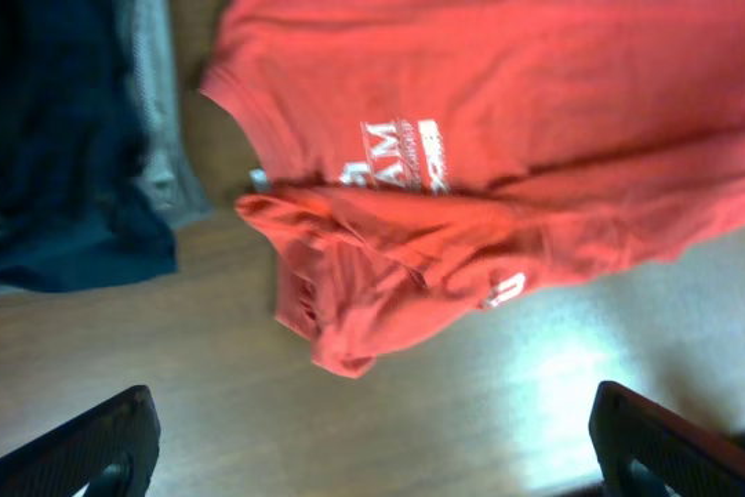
Question: how far is the T-shirt at pixel <509, 145> away from the gripper tips
[A] 6.8 inches
[B] 26.7 inches
[C] 13.4 inches
Answer: C

